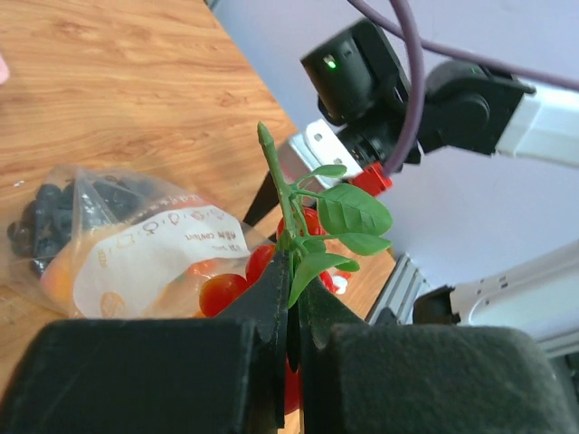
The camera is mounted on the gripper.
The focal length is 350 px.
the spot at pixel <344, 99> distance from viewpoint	0.282 m
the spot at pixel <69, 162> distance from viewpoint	0.351 m
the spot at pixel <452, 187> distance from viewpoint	0.705 m
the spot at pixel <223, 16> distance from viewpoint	0.809 m
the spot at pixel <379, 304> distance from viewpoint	0.611 m
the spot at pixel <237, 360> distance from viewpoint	0.033 m
